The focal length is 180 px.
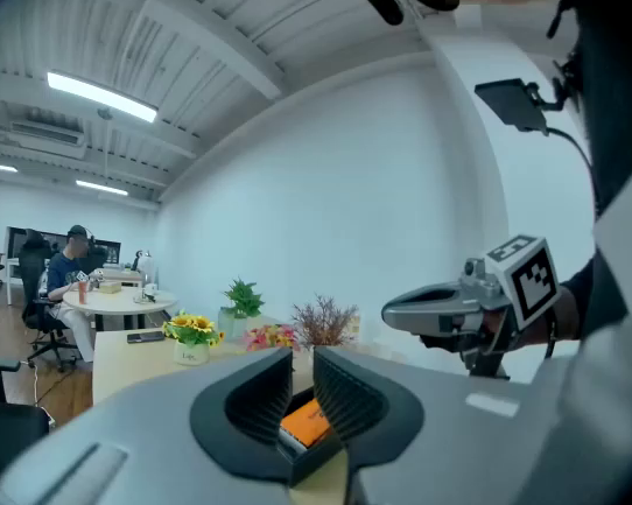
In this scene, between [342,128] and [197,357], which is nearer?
[197,357]

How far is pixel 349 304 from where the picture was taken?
1031 mm

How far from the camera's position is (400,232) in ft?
3.056

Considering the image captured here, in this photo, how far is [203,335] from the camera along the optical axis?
488 millimetres

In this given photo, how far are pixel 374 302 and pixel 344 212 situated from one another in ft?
1.913

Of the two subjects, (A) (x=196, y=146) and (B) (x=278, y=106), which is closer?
(B) (x=278, y=106)

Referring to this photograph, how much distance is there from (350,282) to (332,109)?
140.9cm

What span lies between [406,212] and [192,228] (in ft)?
8.892

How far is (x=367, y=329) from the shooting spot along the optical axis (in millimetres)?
949

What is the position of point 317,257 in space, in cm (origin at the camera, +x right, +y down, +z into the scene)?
(1.2, 3.1, 118.4)

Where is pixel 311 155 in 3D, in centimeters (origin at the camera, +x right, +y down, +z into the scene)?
(-2.5, -77.1, 131.0)

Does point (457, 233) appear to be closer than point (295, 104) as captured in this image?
Yes

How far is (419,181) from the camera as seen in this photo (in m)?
0.902

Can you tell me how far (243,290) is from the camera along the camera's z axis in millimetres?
845

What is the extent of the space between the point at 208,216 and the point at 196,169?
4.158 ft

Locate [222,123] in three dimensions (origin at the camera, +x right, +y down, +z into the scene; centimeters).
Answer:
(-133.7, -193.7, 206.8)

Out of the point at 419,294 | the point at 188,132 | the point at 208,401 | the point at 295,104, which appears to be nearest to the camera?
the point at 208,401

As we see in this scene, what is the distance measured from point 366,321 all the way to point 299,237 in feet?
2.416

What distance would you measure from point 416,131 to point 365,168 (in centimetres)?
41.7

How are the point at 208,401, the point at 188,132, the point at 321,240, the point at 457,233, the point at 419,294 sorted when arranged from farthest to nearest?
the point at 188,132, the point at 321,240, the point at 457,233, the point at 419,294, the point at 208,401

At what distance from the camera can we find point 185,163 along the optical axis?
2.719m

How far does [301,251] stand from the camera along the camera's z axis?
1.259 meters

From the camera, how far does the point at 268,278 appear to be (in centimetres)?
139.0
